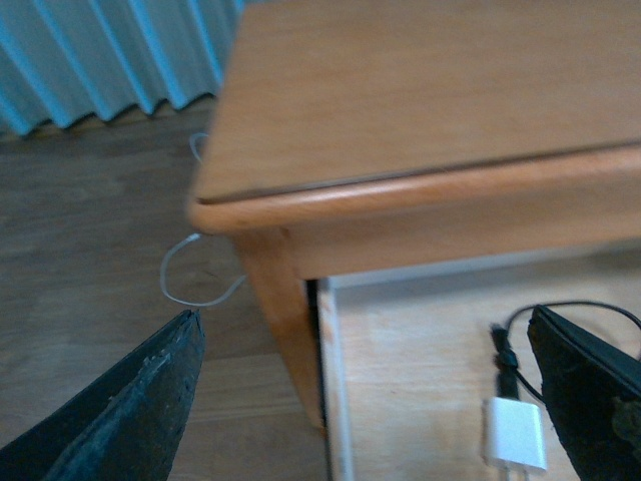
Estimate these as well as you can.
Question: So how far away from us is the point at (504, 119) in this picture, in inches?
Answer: Approximately 10.7 inches

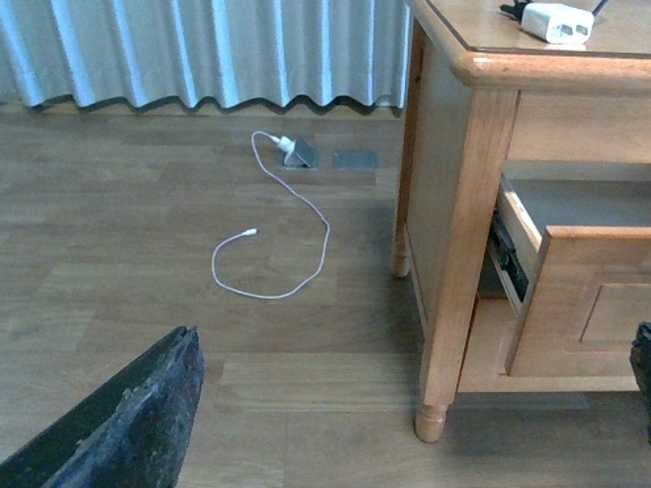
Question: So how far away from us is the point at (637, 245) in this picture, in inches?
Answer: Approximately 14.0 inches

